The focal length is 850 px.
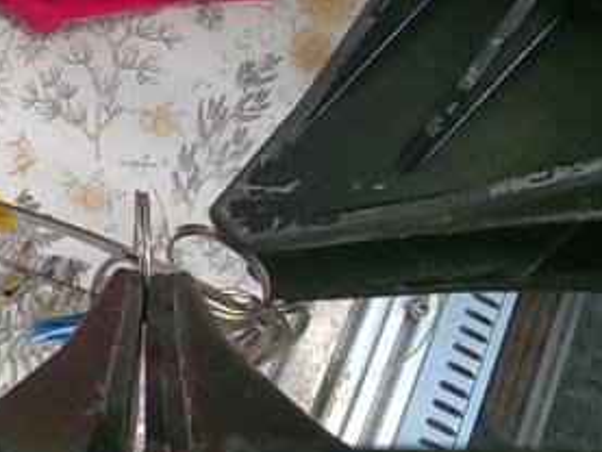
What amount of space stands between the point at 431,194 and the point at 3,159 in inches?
13.25

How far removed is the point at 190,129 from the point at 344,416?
178 mm

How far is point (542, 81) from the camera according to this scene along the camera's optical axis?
5.98 inches

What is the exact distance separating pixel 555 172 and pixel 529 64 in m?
0.024

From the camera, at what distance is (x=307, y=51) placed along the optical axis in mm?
508

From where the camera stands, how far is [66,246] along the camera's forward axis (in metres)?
0.435

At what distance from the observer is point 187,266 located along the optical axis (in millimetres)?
456

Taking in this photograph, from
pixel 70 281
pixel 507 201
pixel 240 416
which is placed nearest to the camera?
pixel 240 416

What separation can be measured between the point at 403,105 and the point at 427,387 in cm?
35.5

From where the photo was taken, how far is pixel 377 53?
161 mm

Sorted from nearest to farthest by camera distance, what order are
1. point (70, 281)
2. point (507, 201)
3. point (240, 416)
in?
point (240, 416), point (507, 201), point (70, 281)

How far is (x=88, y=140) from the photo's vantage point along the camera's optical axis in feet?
1.476

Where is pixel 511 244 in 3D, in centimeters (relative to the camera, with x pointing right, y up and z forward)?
(4.0, -0.3, 17.1)

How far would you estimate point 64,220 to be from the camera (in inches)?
17.18

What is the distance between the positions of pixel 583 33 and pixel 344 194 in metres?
0.049

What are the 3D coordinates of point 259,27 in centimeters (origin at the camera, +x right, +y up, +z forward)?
(-2.5, 11.8, 50.0)

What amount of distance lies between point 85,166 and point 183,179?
0.055m

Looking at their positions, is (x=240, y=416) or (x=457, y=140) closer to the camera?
(x=240, y=416)

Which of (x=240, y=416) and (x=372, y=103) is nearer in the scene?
(x=240, y=416)

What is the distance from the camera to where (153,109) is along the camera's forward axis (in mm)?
466

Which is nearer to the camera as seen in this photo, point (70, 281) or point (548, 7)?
point (548, 7)

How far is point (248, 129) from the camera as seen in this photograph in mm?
484

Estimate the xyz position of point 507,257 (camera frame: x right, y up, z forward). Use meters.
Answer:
(0.039, -0.006, 0.171)
